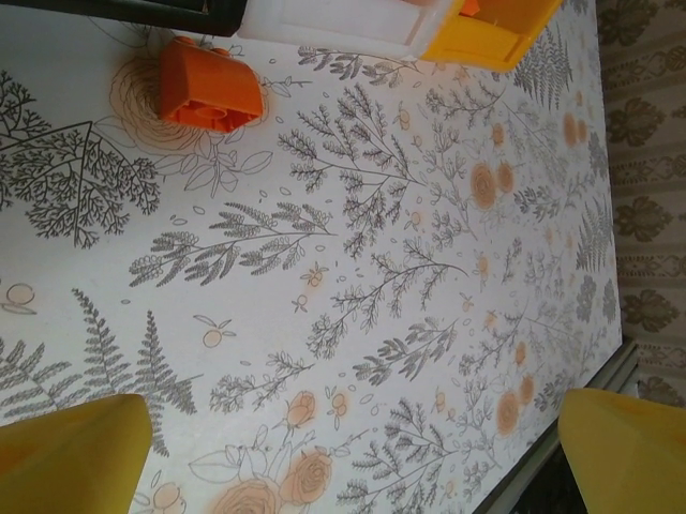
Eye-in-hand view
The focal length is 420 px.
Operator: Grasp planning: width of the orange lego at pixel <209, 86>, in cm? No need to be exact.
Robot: 4 centimetres
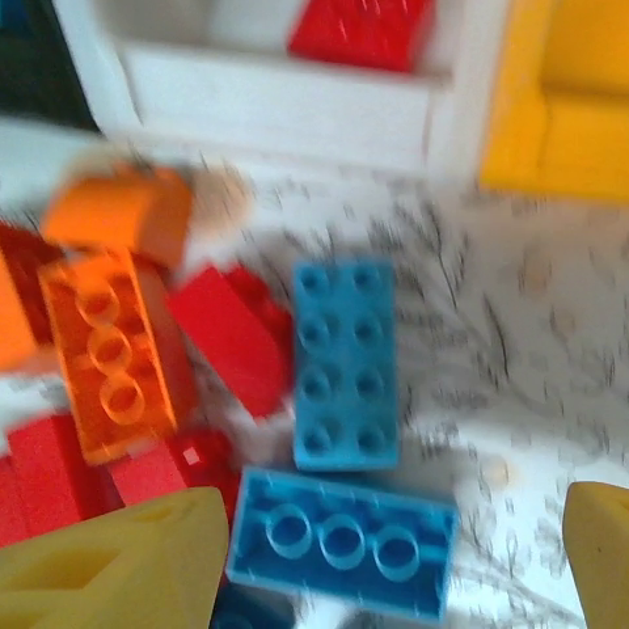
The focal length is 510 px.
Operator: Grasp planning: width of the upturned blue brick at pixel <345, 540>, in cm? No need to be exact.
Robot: 3 centimetres
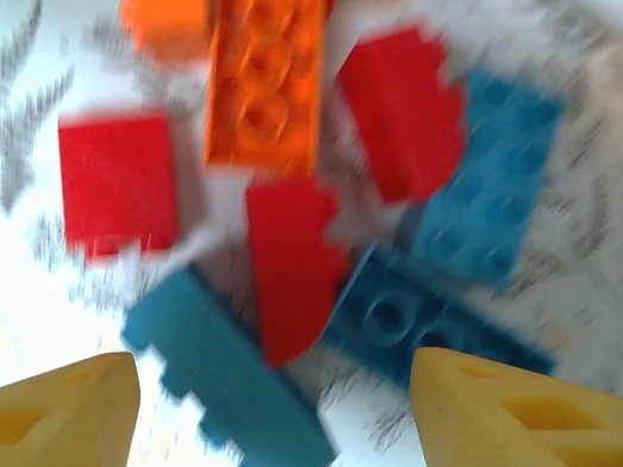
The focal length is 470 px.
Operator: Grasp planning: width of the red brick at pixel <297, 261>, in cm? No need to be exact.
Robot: 3 centimetres
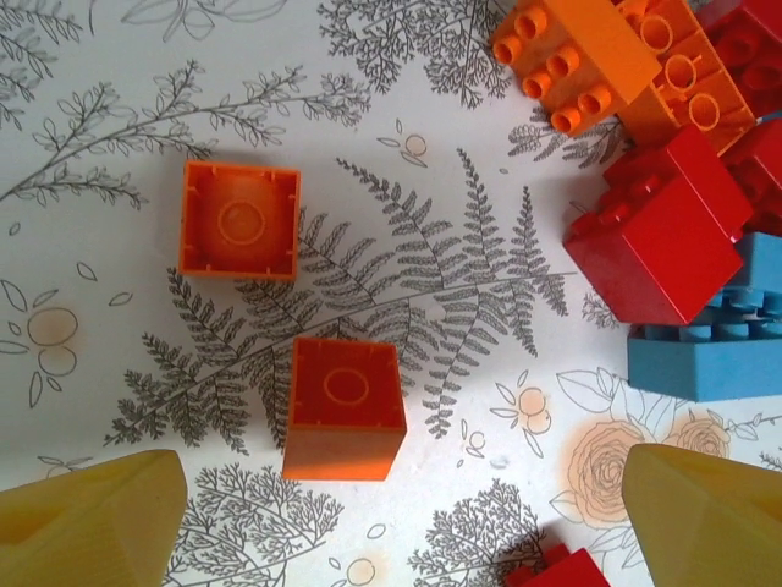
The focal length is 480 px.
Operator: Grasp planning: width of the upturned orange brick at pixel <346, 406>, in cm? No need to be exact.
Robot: 3 centimetres
